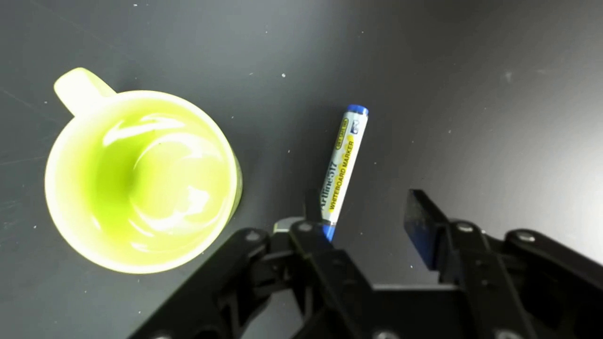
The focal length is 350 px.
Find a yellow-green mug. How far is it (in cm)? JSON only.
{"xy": [143, 181], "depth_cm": 24.6}
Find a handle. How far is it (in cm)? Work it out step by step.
Pixel: (80, 88)
Opposite edges: (62, 102), (99, 78)
Span in the image = sqrt((99 - 62)^2 + (102 - 78)^2) = 44 px
Actual span ≈ 2.3 cm
Depth = focal length * actual span / span in the image = 350 * 2.3 / 44 = 18.3 cm
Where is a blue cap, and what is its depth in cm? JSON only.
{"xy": [356, 108], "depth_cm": 25.9}
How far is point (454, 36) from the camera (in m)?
0.293
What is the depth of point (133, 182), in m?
0.242
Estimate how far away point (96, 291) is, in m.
0.249
